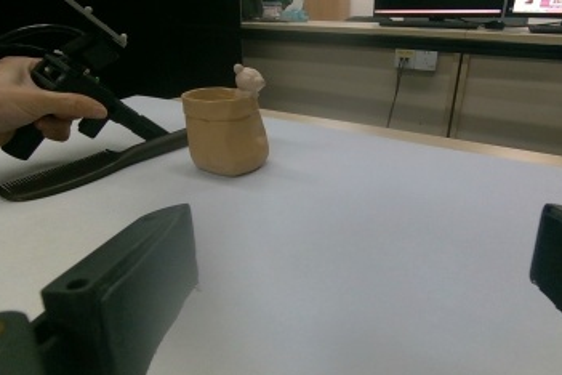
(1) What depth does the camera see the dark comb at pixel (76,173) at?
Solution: Somewhere near 35.0 centimetres.
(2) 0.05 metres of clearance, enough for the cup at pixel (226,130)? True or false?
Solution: false
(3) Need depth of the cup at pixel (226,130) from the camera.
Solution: Roughly 34.0 centimetres from the viewpoint.
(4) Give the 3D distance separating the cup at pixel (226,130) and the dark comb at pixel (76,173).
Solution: 16.2 centimetres
